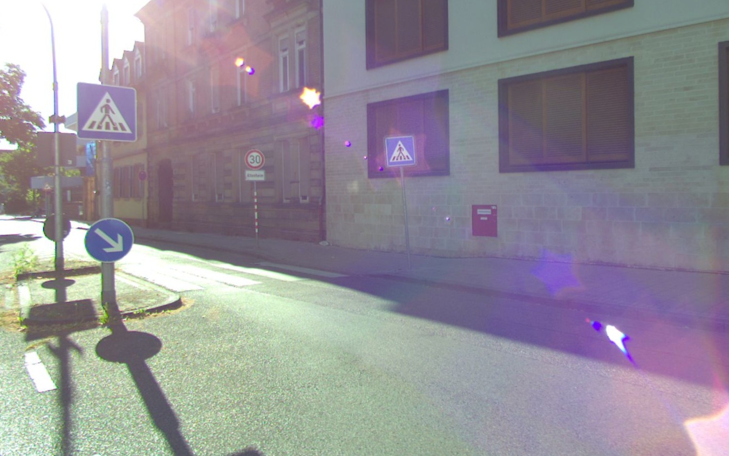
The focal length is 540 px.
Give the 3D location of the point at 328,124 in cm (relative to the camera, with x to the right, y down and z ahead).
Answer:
(-108, -308, 1650)

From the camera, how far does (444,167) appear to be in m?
13.5

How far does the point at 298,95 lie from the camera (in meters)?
17.9

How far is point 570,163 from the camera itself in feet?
34.8

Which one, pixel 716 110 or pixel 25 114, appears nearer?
pixel 716 110

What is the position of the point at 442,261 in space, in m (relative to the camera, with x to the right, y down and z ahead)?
(1.69, 0.70, 11.61)

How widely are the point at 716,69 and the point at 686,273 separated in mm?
3458

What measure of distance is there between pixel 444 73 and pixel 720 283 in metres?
7.71

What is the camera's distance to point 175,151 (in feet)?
89.8

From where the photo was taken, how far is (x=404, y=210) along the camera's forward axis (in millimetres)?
14272

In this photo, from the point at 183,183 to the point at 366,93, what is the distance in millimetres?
14801

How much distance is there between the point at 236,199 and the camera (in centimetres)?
2244

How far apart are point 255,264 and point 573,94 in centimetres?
807

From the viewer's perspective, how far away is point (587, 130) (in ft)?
34.7

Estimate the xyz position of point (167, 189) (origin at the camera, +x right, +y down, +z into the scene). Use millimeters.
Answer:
(-10895, -2126, 30914)

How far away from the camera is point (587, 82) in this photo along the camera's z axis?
414 inches

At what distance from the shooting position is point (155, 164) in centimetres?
3018

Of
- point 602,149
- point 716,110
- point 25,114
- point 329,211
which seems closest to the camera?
point 716,110

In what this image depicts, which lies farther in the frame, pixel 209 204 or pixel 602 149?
pixel 209 204

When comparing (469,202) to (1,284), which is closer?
(1,284)

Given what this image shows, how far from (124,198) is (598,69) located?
3187cm

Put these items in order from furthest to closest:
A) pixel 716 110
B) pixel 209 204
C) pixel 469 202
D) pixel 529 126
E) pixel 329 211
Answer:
1. pixel 209 204
2. pixel 329 211
3. pixel 469 202
4. pixel 529 126
5. pixel 716 110

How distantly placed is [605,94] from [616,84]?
0.95 feet
